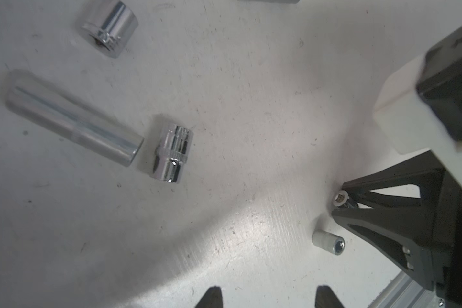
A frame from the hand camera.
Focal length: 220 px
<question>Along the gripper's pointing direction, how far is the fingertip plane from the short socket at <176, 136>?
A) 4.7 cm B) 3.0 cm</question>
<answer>A) 4.7 cm</answer>
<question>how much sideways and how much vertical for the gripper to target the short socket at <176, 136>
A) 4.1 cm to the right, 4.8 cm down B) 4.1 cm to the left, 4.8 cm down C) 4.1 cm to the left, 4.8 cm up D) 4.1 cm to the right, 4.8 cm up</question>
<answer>C) 4.1 cm to the left, 4.8 cm up</answer>
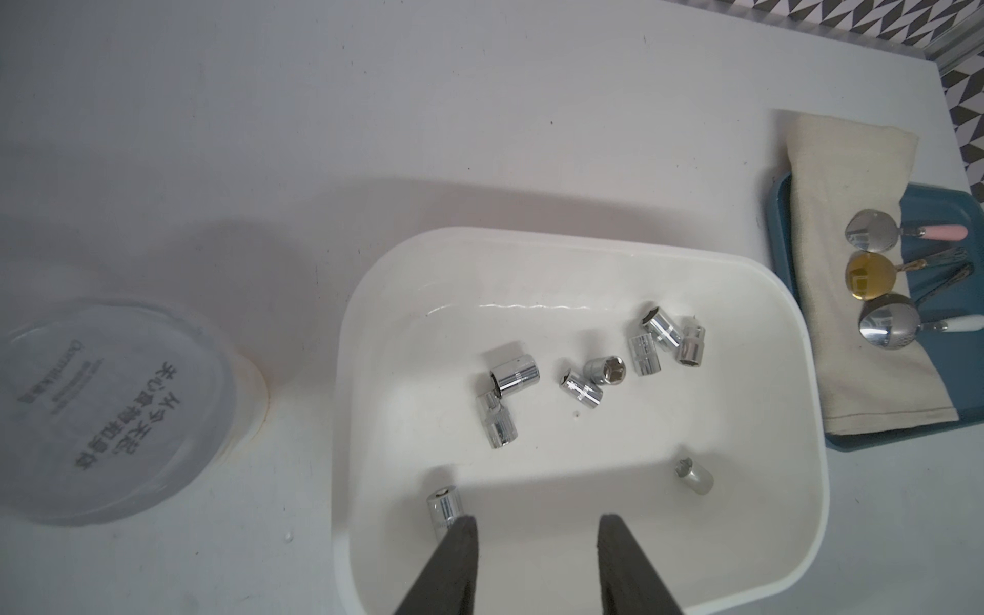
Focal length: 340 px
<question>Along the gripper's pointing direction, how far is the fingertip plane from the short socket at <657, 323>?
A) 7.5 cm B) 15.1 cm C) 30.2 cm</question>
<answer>B) 15.1 cm</answer>
